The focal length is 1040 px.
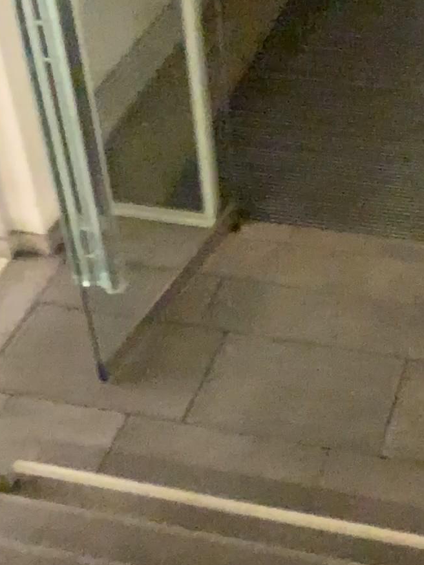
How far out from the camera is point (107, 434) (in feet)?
12.8

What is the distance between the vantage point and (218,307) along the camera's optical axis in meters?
4.51

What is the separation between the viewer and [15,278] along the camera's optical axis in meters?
4.78

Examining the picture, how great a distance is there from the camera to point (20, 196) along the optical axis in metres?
4.79

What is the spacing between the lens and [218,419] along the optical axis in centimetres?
396

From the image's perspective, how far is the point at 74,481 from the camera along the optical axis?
11.7ft

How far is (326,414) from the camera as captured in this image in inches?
155

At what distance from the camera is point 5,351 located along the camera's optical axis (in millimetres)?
4387

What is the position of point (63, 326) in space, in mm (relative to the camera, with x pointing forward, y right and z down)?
(4472, -626, 193)

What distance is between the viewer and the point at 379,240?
478 centimetres
